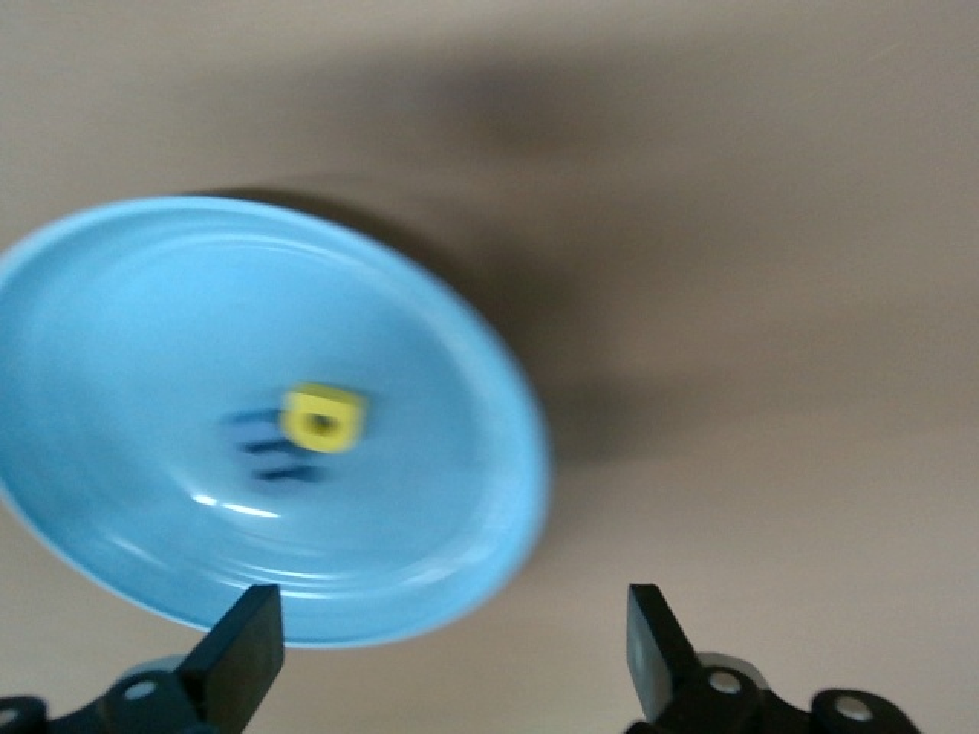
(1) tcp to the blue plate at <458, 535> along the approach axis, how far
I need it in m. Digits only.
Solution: 0.071
